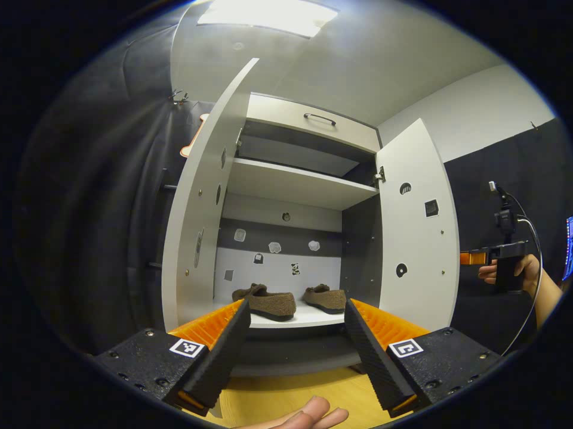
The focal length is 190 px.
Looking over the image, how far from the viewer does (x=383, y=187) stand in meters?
0.553

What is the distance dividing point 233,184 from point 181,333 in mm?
584

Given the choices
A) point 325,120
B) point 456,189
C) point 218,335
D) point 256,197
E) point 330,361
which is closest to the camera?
point 218,335

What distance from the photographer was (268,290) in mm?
628

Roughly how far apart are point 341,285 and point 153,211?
2.692 feet

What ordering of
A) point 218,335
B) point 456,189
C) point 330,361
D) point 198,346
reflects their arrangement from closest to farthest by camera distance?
point 198,346 < point 218,335 < point 330,361 < point 456,189

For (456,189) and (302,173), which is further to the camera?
(456,189)

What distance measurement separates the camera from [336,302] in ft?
1.457

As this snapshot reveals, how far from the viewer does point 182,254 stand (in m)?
0.151

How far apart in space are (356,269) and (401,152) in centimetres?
47.2

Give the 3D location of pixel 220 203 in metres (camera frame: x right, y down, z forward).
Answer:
(-0.136, -0.026, 0.377)

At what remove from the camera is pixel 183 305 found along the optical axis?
14.2 cm

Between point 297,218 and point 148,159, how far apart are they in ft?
2.350

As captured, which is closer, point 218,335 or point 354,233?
point 218,335

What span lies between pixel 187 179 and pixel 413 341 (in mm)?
215

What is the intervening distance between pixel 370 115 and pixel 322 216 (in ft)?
6.196

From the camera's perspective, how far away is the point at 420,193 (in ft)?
1.321

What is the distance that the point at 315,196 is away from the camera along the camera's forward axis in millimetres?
671

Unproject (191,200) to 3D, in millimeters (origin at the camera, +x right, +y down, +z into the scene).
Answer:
(-90, -15, 165)

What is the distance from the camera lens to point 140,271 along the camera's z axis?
0.550 m

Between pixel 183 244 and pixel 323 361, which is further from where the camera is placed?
pixel 323 361

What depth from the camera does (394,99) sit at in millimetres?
1474

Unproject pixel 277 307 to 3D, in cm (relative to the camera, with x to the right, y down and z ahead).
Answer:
(-2.4, 24.3, 39.4)
